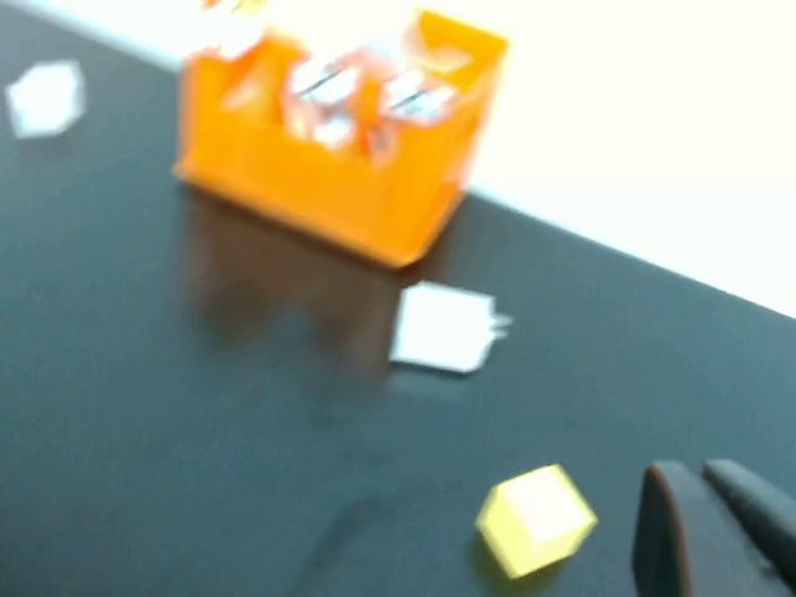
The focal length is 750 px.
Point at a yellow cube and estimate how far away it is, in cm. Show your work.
Location: (535, 521)
Edge pixels: (490, 548), (577, 492)
Apparent size = √((577 - 490)² + (548 - 492)²) = 103 px
Physical size ≈ 5.4 cm
Depth = focal length × physical size / apparent size = 750 × 5.4 / 103 = 39.3 cm
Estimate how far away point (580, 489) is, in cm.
43.8
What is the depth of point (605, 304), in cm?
56.0
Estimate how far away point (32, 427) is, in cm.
38.8
